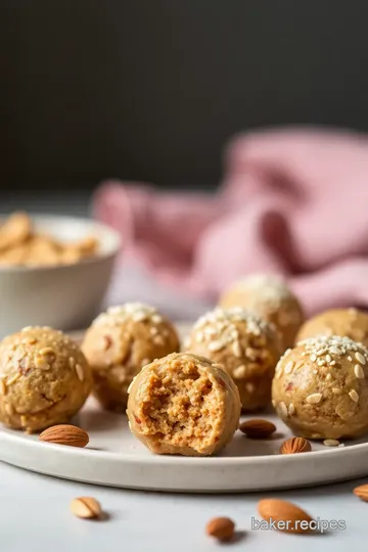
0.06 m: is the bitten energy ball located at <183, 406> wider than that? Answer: Nope.
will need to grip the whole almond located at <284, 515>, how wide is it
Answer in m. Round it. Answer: 0.01 m.
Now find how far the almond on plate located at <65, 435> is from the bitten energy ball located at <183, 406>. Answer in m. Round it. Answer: 0.05 m.
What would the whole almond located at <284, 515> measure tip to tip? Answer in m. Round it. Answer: 0.02 m.
